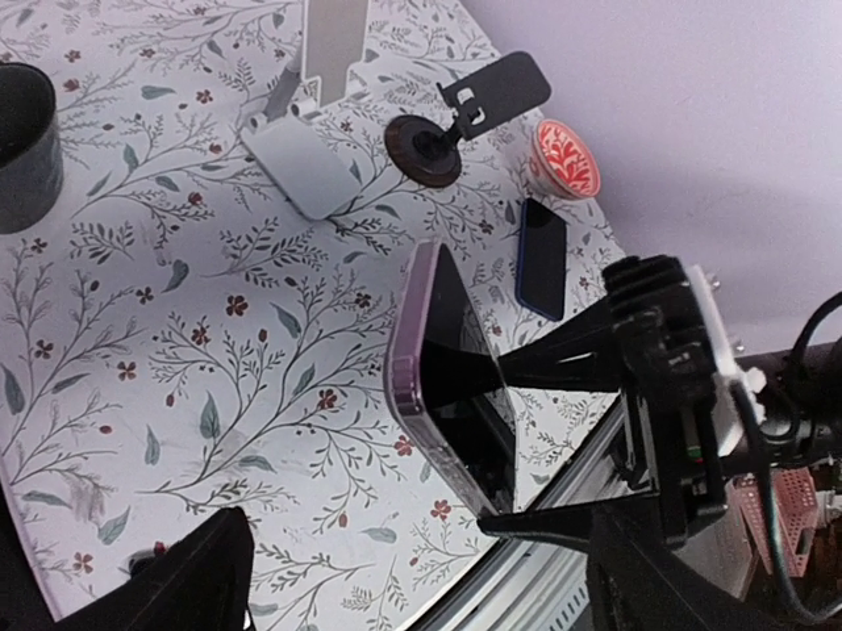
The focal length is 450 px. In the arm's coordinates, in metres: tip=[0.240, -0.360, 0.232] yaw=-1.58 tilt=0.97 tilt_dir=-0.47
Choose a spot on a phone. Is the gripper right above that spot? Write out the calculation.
Phone: pixel (542, 257)
Where the gripper would land: (238, 492)
Gap right in the image ≈ 0.301 m
Gap up in the image ≈ 0.256 m
Image right, in the arm's axes = (cos(yaw), sin(yaw)) = (cos(-1.58), sin(-1.58)) = (-0.009, -1.000)
Image up, in the arm's axes = (-sin(yaw), cos(yaw)) = (1.000, -0.009)
Move = gap right * image right + gap up * image up = 0.301 * (-0.009, -1.000) + 0.256 * (1.000, -0.009) = (0.253, -0.303) m
New position = tip + move = (0.240, -0.360) + (0.253, -0.303) = (0.493, -0.663) m
Length of the move = sqrt(0.253^2 + (-0.303)^2) = 0.395 m
Lined up (within 0.02 m)? 0.395 >= 0.02, so no
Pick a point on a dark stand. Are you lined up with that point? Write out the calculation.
Dark stand: pixel (509, 86)
Where the gripper would land: (238, 492)
Gap right in the image ≈ 0.167 m
Gap up in the image ≈ 0.355 m
Image right, in the arm's axes = (cos(yaw), sin(yaw)) = (cos(-1.58), sin(-1.58)) = (-0.009, -1.000)
Image up, in the arm's axes = (-sin(yaw), cos(yaw)) = (1.000, -0.009)
Move = gap right * image right + gap up * image up = 0.167 * (-0.009, -1.000) + 0.355 * (1.000, -0.009) = (0.353, -0.170) m
New position = tip + move = (0.240, -0.360) + (0.353, -0.170) = (0.593, -0.530) m
Length of the move = sqrt(0.353^2 + (-0.170)^2) = 0.392 m
Lined up (within 0.02 m)? 0.392 >= 0.02, so no
